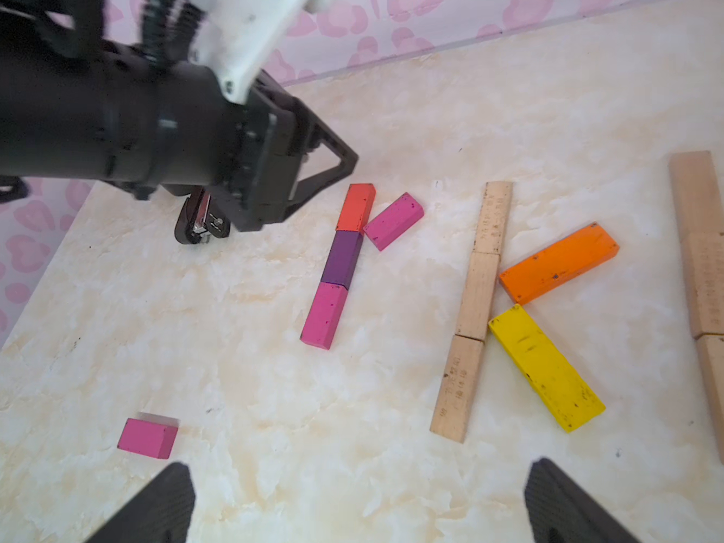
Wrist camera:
If a crop mistakenly cut the orange block near (559, 263) out of the photo, which half was removed, right or left? -> Right
Which way should I slide the crop box to centre the yellow block near (545, 368), right or left? -> Right
Panning which way, right or left, would carry the yellow block near (545, 368) out of view before it ever reaches the centre? -> Left
